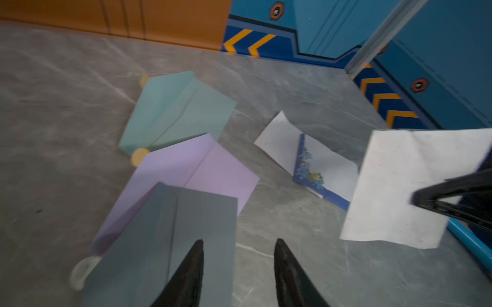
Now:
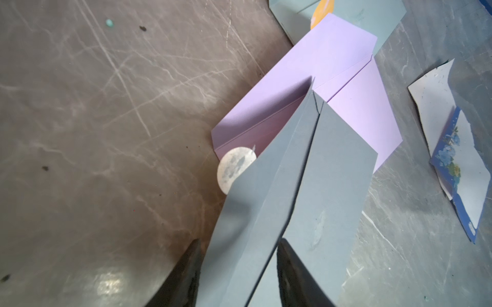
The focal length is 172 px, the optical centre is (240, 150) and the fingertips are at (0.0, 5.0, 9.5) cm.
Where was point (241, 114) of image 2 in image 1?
[115, 224]
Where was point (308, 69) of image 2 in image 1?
[156, 177]
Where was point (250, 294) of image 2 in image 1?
out of view
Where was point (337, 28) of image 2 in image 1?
[173, 148]
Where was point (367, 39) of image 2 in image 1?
[204, 139]
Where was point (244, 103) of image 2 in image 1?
[112, 217]
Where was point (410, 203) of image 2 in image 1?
[285, 217]
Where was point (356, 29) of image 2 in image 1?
[191, 140]
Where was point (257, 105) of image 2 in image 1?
[126, 213]
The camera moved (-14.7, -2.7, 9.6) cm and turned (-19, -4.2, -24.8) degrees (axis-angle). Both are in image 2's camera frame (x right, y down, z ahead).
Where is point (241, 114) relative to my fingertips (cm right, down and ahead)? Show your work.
In image 1: (115, 224)
Lens distortion: small
Without the rotation = (115, 224) rotated by (19, 4.2, 24.8) degrees = (131, 112)
Shift in x = 131 - 241 = -110 px
Pixels from centre = 131 - 240 = -109 px
Depth = (focal length * move right - pixels from centre * move ahead) / shift = (172 * (-14.7) - (-109) * 9.6) / (-110) = (-2528.4 - (-1046.4)) / (-110) = -1482 / (-110) = 13.5 cm
Right of the camera = (x - centre x) * depth / focal length = (241 - 240) * 13.5 / 172 = 0.1 cm
Down from the camera = (y - centre y) * depth / focal length = (114 - 150) * 13.5 / 172 = -2.8 cm
From the fingertips = (right, down, depth) - fingertips = (0.1, -2.8, 13.5) - (0.0, 5.0, 9.5) = (0.1, -7.8, 4.0) cm
If I closed now, would that point be between the fingertips? no
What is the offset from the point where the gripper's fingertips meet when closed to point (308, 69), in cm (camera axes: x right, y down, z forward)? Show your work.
In image 1: (156, 177)
Lens distortion: small
Without the rotation = (156, 177) rotated by (19, 4.2, 24.8) degrees = (177, 86)
Shift in x = 177 - 308 = -131 px
Pixels from centre = 177 - 240 = -63 px
Depth = (focal length * move right - pixels from centre * move ahead) / shift = (172 * (-14.7) - (-63) * 9.6) / (-131) = (-2528.4 - (-604.8)) / (-131) = -1923.6 / (-131) = 14.7 cm
Right of the camera ~ 5.8 cm
Down from the camera ~ -6.5 cm
From the fingertips = (right, down, depth) - fingertips = (5.8, -6.5, 14.7) - (0.0, 5.0, 9.5) = (5.8, -11.5, 5.2) cm
If I closed now, would that point be between the fingertips? no
